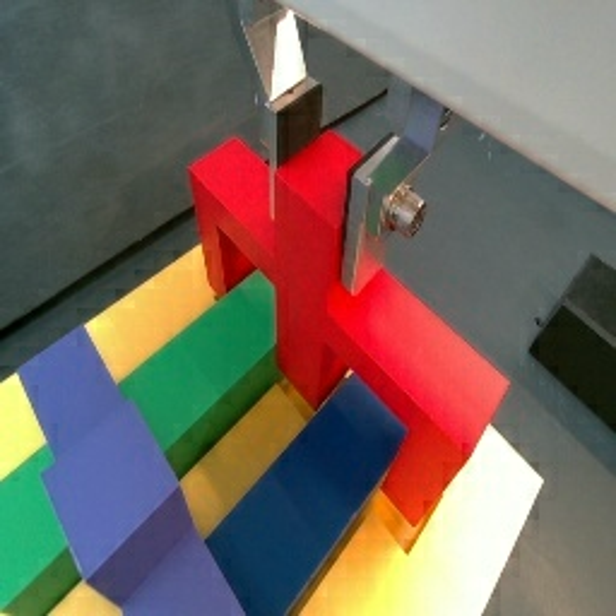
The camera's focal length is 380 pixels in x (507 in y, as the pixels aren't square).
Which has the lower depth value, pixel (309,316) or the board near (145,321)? pixel (309,316)
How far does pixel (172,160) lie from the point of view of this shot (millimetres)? 338
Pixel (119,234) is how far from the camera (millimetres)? 316
